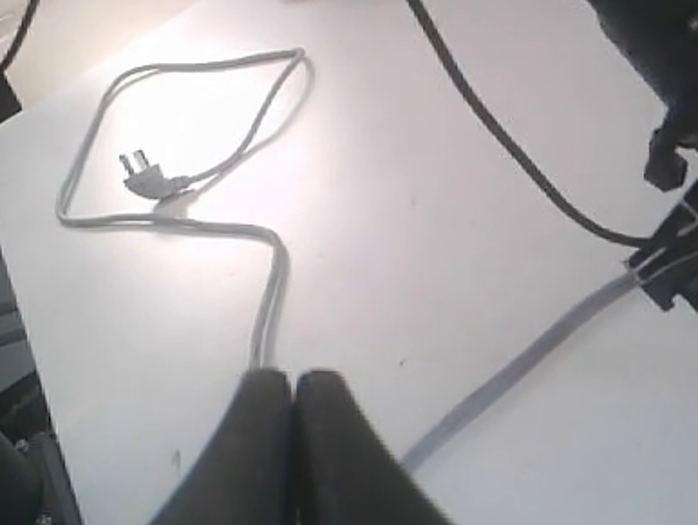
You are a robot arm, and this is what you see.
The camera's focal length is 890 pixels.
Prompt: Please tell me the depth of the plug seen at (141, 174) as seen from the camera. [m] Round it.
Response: Roughly 0.75 m

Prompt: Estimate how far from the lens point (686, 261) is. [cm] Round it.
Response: Roughly 39 cm

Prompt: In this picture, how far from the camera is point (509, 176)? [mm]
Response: Roughly 615 mm

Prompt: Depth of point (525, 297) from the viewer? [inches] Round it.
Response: Roughly 21 in

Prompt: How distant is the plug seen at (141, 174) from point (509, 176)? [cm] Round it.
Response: Roughly 32 cm

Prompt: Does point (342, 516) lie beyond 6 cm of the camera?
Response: Yes

